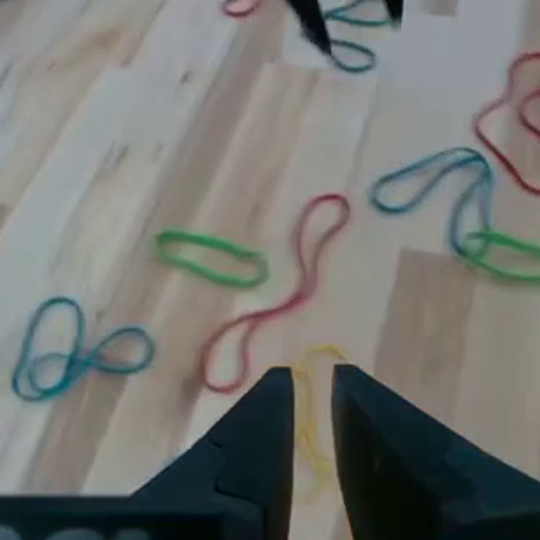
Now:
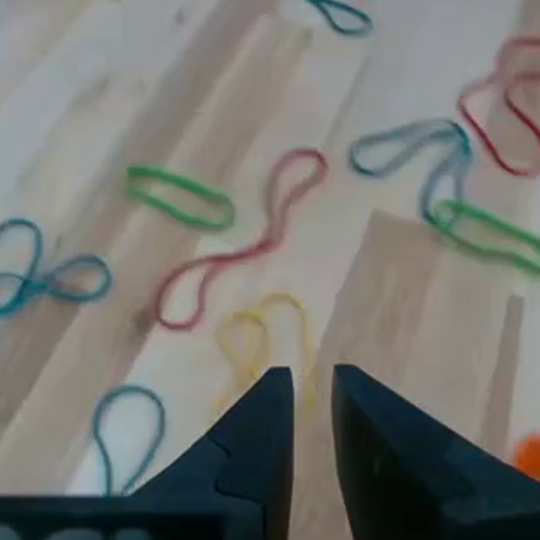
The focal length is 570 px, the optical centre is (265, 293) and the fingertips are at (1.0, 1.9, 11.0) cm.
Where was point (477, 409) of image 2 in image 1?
[535, 447]
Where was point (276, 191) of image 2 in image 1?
[304, 241]
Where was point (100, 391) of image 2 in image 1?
[157, 462]
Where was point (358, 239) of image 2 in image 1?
[391, 280]
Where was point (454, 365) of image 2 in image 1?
[506, 399]
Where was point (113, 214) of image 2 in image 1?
[148, 283]
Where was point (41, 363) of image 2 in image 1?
[96, 440]
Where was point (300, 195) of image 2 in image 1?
[328, 242]
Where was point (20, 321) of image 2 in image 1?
[71, 400]
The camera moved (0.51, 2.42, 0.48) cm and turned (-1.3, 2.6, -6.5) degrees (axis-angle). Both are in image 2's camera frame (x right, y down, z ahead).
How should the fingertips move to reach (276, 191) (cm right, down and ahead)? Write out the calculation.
Same point in image 1: (304, 241)
Lens distortion: small
With the camera's turn undone = (304, 241) rotated by (1.3, -2.6, 6.5) degrees = (285, 231)
Shift in y = 231 − 191 = 40 px
Pixels from centre = 231 − 293 = -62 px
Depth = (focal length × move down − pixels from centre × move ahead) ÷ shift = (570 × 2.42 − (-62) × 0.48) ÷ 40 = (1379.4 − (-29.76)) ÷ 40 = 1409.16 ÷ 40 = 35.2 cm
Right of the camera = (x − centre x) × depth ÷ focal length = (276 − 265) × 35.2 ÷ 570 = 0.7 cm
Down from the camera = (y − centre y) × depth ÷ focal length = (191 − 293) × 35.2 ÷ 570 = -6.3 cm
Offset = (right, down, depth) − fingertips = (0.7, -6.3, 35.2) − (1.0, 1.9, 11.0) = (-0.3, -8.2, 24.2) cm
Between the fingers? no
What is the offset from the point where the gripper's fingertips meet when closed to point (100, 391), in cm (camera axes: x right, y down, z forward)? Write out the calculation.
Same point in image 1: (157, 462)
Lens distortion: small
With the camera's turn undone = (157, 462) rotated by (1.3, -2.6, 6.5) degrees = (113, 435)
Shift in y = 435 − 391 = 44 px
Pixels from centre = 435 − 293 = 142 px
Depth = (focal length × move down − pixels from centre × move ahead) ÷ shift = (570 × 2.42 − 142 × 0.48) ÷ 44 = (1379.4 − 68.16) ÷ 44 = 1311.24 ÷ 44 = 29.8 cm
Right of the camera = (x − centre x) × depth ÷ focal length = (100 − 265) × 29.8 ÷ 570 = -8.6 cm
Down from the camera = (y − centre y) × depth ÷ focal length = (391 − 293) × 29.8 ÷ 570 = 5.1 cm
Offset = (right, down, depth) − fingertips = (-8.6, 5.1, 29.8) − (1.0, 1.9, 11.0) = (-9.6, 3.2, 18.8) cm
Between the fingers? no
